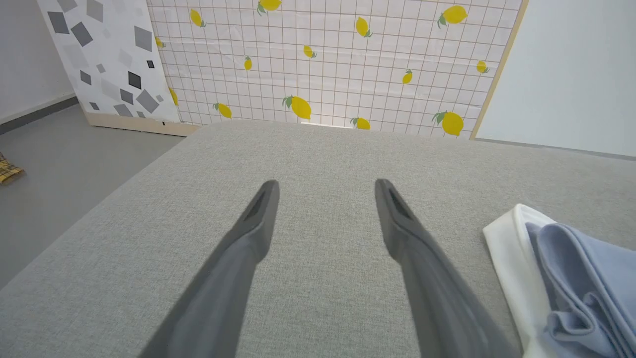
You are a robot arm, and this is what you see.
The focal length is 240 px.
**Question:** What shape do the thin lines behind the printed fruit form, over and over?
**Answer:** Squares

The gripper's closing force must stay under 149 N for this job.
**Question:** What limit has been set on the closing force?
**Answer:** The closing force must stay under 149 N.

**Question:** So how far is the lemon-patterned screen seen at (x=322, y=60) from pixel (x=317, y=93)?
**Answer:** About 12.6 cm.

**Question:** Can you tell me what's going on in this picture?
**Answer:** Two dark gripper fingers reach over a grey textured surface, with a white container of folded bluish cloth on the right and patterned panels standing at the back.

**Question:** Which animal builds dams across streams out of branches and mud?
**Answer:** The beaver

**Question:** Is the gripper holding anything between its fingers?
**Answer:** No

